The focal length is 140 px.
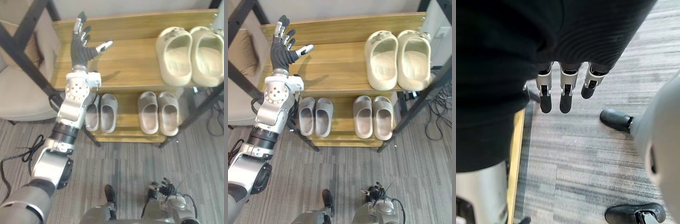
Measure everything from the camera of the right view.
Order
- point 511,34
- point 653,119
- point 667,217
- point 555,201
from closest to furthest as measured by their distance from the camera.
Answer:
point 511,34, point 653,119, point 667,217, point 555,201

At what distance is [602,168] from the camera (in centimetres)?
53.4

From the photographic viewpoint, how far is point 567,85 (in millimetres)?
146

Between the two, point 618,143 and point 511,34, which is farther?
point 618,143

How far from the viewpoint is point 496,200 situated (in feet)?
0.186

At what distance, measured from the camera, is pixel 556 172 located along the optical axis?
57.8 cm

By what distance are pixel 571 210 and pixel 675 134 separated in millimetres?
525

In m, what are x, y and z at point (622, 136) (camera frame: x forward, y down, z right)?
(0.534, 0.092, 0.198)

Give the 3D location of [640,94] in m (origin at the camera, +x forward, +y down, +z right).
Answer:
(0.541, -0.064, 0.260)

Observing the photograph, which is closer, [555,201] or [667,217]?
[667,217]

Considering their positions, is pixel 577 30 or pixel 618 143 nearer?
pixel 577 30

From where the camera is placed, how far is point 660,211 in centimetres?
45.9

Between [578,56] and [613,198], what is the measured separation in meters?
0.570

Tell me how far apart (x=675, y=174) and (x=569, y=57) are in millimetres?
188

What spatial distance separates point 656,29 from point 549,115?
52.4cm

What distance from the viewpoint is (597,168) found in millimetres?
538

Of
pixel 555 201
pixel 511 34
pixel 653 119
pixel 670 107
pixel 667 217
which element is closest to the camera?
pixel 511 34

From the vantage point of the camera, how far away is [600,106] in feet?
1.881

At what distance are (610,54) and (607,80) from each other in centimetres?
52.6

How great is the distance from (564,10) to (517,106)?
3.7 centimetres

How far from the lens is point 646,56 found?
557 mm

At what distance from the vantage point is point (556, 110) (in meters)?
0.623

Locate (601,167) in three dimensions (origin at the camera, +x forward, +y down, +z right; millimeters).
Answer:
(536, 209, 125)
